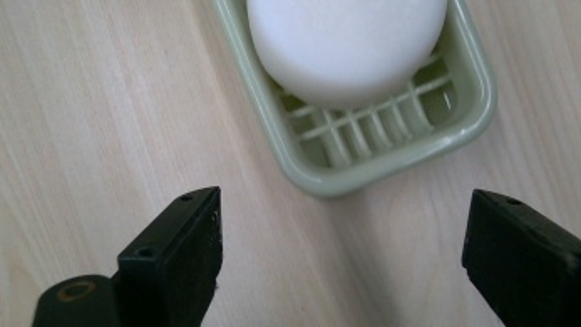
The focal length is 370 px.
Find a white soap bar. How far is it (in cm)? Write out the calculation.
Position in the image: (345, 34)
Opposite edges: (255, 45), (432, 45)
Size in pixels = 432 - 255 = 177 px
Physical size: about 5.7 cm
Distance = focal length * physical size / size in pixels = 370 * 5.7 / 177 = 11.9 cm
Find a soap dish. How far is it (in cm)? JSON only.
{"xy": [339, 148], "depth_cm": 14.8}
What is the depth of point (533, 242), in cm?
7.1
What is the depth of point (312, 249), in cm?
16.4
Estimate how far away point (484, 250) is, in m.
0.088
